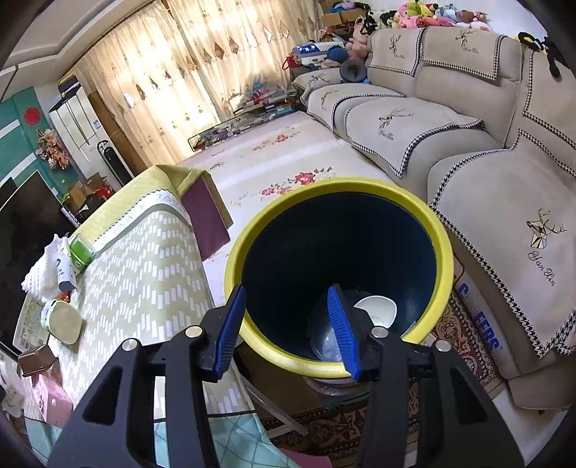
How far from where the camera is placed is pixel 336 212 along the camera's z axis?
296 mm

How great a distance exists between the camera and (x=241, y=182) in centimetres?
136.9

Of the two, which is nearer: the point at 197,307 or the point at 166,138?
the point at 197,307

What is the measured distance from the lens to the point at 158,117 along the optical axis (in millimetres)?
2137

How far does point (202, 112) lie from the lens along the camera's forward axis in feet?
7.669

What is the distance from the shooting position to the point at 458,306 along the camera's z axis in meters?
0.650

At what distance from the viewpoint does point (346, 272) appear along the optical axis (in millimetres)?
347

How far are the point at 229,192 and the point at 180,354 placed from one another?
4.420ft

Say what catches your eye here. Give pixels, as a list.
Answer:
- clear plastic lid (324,342)
- sofa (486,173)

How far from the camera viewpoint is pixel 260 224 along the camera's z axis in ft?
0.903

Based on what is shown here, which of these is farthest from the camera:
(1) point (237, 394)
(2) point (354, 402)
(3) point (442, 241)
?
(2) point (354, 402)

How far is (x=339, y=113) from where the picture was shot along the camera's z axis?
1.194m

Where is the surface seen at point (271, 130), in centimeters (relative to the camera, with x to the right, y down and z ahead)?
(-13.2, -100.5, 192.7)

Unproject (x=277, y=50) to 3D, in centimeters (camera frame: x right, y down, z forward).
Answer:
(-9.7, -218.8, 193.4)

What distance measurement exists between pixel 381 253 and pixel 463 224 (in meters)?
0.431

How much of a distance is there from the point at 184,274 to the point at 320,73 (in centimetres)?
202.7

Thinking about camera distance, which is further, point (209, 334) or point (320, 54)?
point (320, 54)

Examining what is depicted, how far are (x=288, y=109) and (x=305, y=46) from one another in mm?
750
